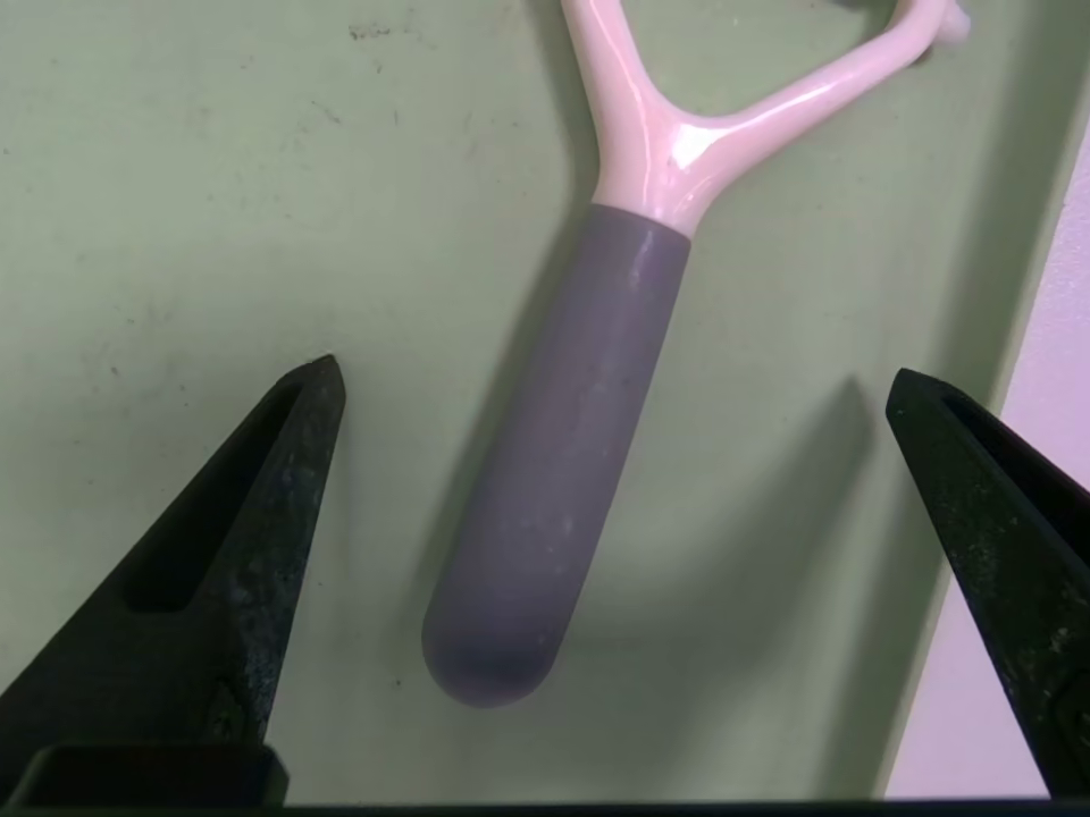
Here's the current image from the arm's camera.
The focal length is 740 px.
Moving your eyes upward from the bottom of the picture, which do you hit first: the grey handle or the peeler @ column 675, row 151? the grey handle
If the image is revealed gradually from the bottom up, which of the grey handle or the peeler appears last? the peeler
